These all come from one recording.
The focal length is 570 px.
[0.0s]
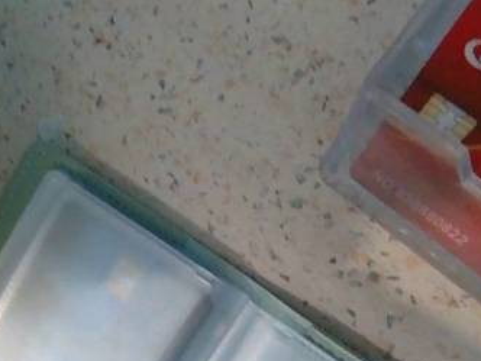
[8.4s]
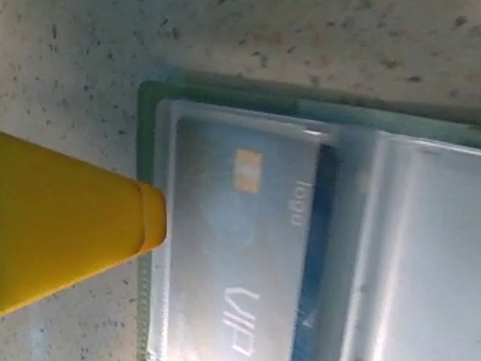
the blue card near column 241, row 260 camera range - 15.9 cm
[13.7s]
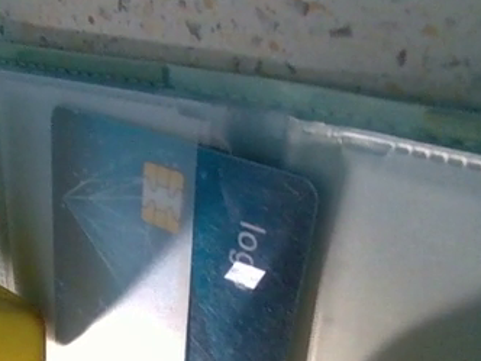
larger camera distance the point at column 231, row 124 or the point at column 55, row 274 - The point at column 55, row 274
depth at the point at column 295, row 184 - 8.7 cm
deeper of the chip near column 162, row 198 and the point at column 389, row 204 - The chip near column 162, row 198
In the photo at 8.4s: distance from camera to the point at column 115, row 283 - 22.1 cm
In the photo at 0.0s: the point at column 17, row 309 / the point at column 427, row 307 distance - 12.0 cm
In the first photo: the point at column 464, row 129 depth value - 12.7 cm
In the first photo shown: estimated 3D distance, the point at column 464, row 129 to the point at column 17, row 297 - 13.2 cm
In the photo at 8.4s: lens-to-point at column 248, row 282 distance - 15.8 cm
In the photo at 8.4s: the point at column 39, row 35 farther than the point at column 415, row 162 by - 10.8 cm
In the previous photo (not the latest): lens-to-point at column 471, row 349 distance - 12.1 cm
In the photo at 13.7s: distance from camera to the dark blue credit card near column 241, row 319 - 9.9 cm
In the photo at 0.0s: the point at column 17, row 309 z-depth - 16.8 cm
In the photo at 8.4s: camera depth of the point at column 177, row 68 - 18.0 cm
